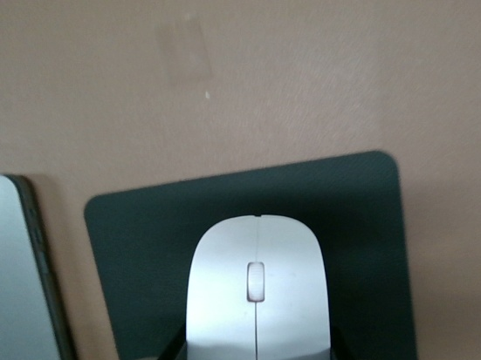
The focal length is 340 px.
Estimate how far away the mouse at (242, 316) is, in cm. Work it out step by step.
Actual size ≈ 5.7 cm
Opposite edges: (186, 316), (328, 316)
Size in pixels = 328 − 186 = 142 px
Depth = focal length × actual size ÷ size in pixels = 340 × 5.7 ÷ 142 = 13.6 cm
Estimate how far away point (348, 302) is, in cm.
17.5
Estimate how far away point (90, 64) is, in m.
0.163
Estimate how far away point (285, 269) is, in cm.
13.9
